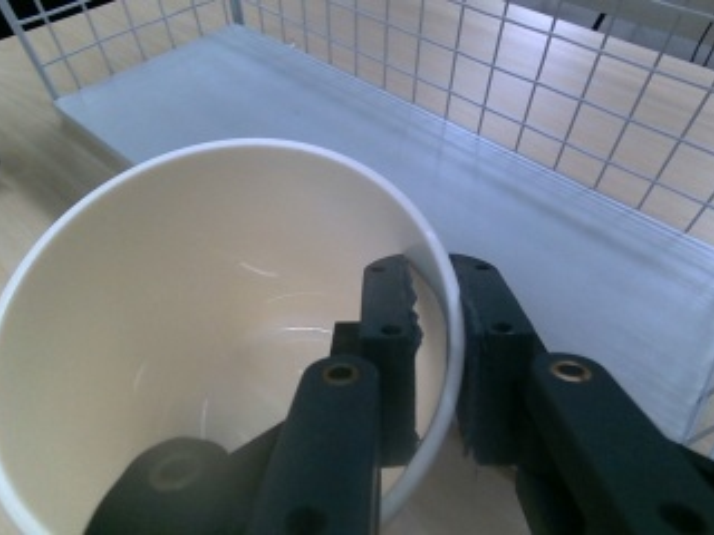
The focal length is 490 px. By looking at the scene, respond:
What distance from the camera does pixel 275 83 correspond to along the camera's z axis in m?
0.34

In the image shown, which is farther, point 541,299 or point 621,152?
point 621,152

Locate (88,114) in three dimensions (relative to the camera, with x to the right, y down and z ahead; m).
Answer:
(-0.170, -0.097, 0.315)

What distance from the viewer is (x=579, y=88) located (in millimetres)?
353

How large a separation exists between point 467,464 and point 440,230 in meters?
0.11

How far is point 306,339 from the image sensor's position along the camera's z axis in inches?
7.32

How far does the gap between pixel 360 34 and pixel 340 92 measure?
0.12 meters

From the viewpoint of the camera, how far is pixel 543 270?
0.23 meters

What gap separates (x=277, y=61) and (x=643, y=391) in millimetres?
313

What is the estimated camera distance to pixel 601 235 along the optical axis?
240 mm

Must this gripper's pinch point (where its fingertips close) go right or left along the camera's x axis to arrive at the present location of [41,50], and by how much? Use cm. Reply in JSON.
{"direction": "left", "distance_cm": 26.7}

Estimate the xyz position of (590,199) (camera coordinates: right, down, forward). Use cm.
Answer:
(12.7, -3.7, 25.7)

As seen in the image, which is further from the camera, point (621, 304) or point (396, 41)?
point (396, 41)

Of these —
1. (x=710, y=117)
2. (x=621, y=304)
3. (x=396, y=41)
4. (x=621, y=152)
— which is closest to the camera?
(x=621, y=304)

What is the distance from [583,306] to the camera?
0.21 m

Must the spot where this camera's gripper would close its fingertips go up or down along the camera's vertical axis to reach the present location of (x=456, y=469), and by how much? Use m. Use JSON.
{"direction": "down", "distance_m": 0.072}

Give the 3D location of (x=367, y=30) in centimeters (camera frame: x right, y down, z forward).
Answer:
(0.9, -20.5, 41.7)

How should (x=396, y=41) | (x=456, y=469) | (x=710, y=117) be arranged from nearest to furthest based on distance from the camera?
(x=456, y=469)
(x=710, y=117)
(x=396, y=41)

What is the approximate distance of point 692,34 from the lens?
4.997 ft

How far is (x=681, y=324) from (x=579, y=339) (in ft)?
0.16

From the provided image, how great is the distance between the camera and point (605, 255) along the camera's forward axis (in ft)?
0.76

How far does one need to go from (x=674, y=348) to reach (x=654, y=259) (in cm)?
5.1

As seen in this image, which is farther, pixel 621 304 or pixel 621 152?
pixel 621 152

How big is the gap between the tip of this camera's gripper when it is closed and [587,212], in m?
0.18

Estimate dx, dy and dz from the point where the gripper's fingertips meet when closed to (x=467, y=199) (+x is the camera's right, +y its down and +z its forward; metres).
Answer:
(0.045, -0.043, 0.147)

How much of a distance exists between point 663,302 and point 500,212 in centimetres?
8.7

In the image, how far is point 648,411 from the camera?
18.0 cm
